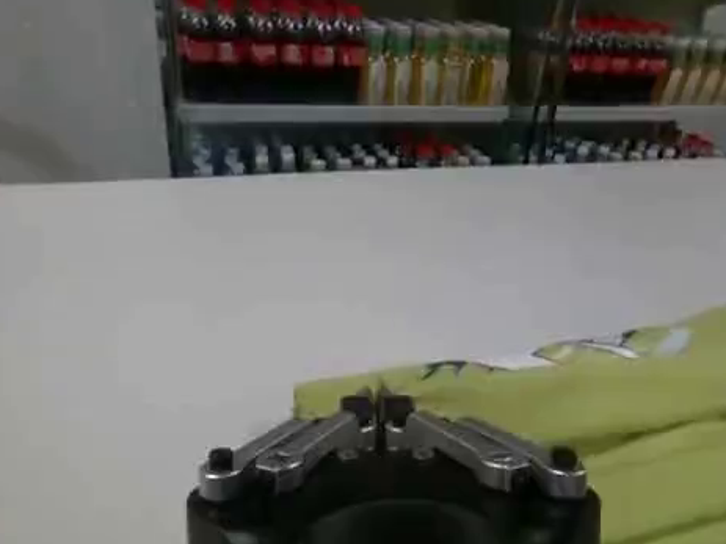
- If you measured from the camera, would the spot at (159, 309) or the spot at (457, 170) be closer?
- the spot at (159, 309)
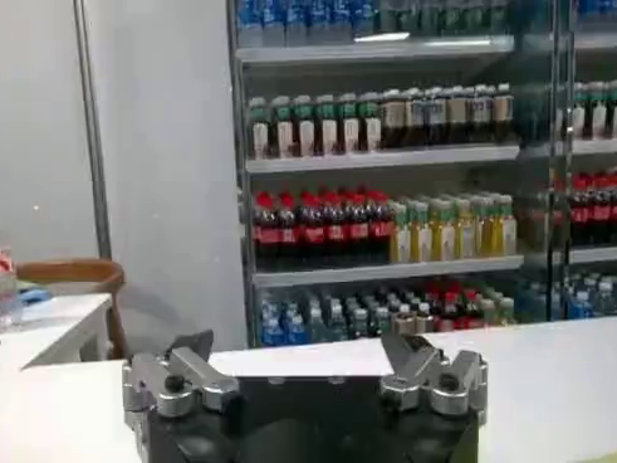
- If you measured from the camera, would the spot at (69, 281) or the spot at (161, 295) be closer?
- the spot at (69, 281)
